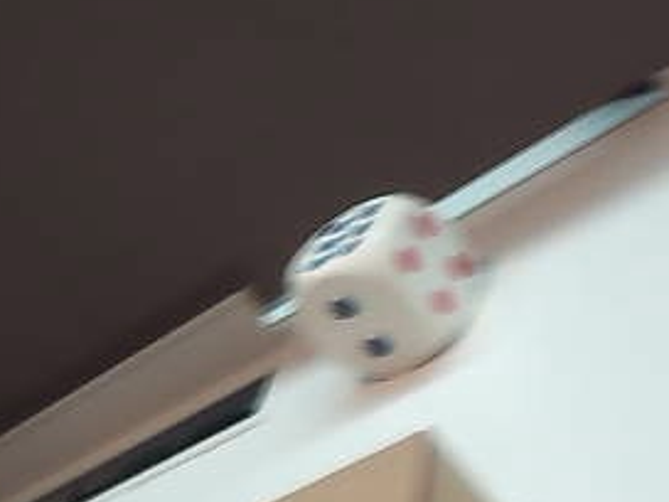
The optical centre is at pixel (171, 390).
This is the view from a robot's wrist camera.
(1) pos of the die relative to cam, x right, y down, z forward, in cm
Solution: (12.1, -6.2, 63.4)
